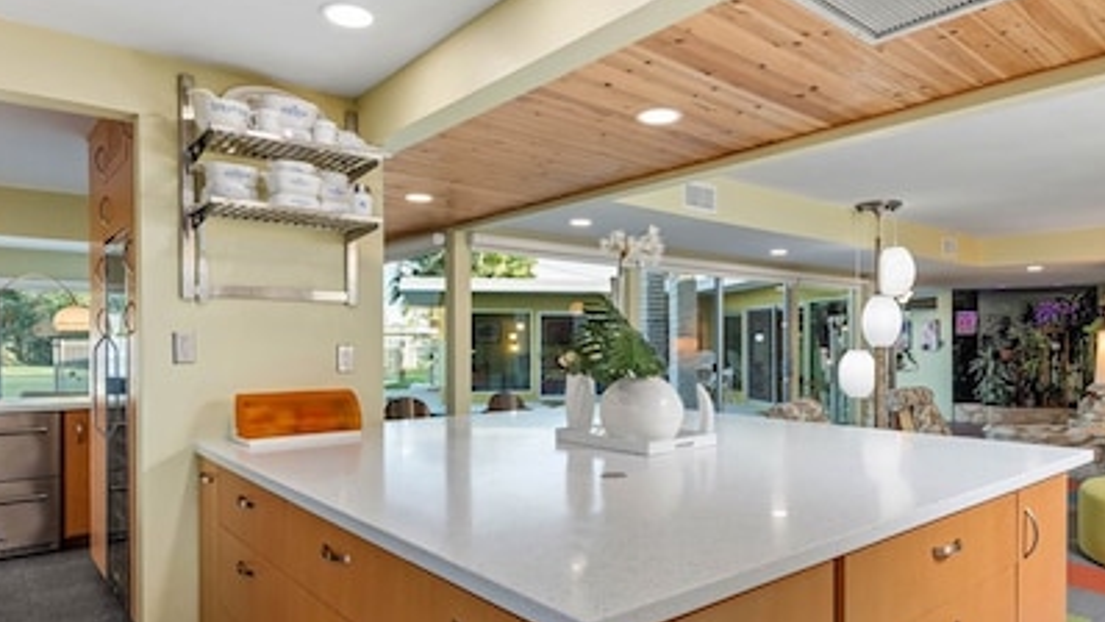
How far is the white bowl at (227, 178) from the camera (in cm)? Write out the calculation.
Edges: (202, 178), (259, 183)
Real size ~ 19.6 cm
Apparent size = sqrt((259 - 202)**2 + (183 - 178)**2) = 57 px
Focal length ~ 710 px
Distance from the camera = focal length * real size / apparent size = 710 * 19.6 / 57 = 244.1 cm
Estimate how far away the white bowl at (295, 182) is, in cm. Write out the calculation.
Edges: (264, 182), (320, 177)
Real size ~ 20.2 cm
Apparent size = sqrt((320 - 264)**2 + (182 - 177)**2) = 56 px
Distance from the camera = focal length * real size / apparent size = 710 * 20.2 / 56 = 256.1 cm
